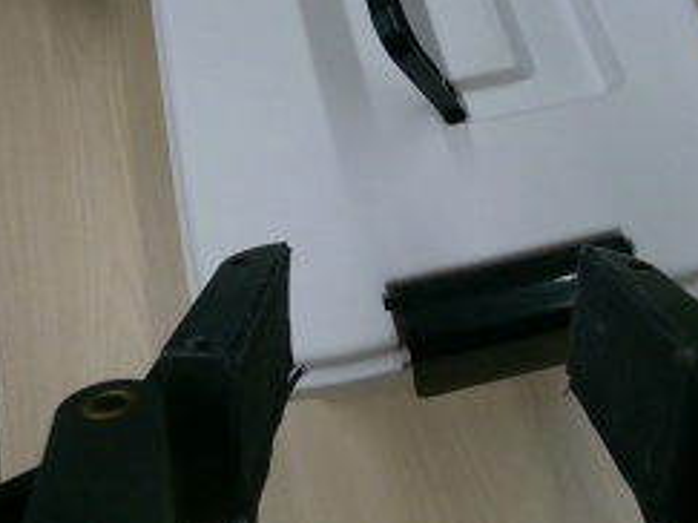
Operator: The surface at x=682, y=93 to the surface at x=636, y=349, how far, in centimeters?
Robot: 14.3 centimeters
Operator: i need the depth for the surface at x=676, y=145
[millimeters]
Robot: 183 millimeters
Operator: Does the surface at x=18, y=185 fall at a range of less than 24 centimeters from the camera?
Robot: nope
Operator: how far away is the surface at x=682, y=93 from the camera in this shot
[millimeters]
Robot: 189 millimeters
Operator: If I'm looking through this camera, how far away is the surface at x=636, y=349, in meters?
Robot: 0.080 meters
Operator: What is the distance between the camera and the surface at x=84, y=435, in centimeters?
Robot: 6.3 centimeters
